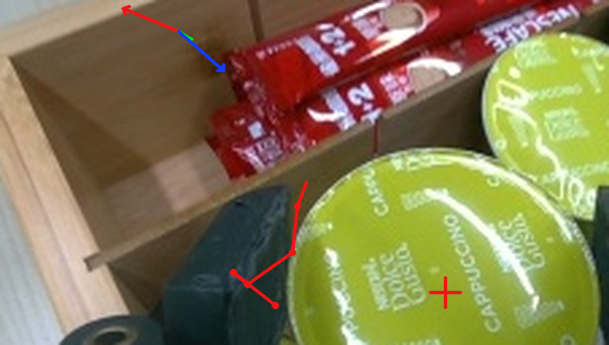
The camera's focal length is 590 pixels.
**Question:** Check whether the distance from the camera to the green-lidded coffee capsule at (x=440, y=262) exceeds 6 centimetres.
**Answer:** Yes.

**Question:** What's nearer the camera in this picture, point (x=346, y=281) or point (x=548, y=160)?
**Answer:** Point (x=346, y=281).

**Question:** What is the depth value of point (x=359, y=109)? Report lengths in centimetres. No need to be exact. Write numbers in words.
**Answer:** Eighteen centimetres.

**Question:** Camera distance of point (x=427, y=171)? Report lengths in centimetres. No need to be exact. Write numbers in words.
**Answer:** Nine centimetres.

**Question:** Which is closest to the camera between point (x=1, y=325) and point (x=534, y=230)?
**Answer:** Point (x=534, y=230).

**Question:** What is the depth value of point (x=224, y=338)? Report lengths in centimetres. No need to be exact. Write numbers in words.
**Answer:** Seven centimetres.

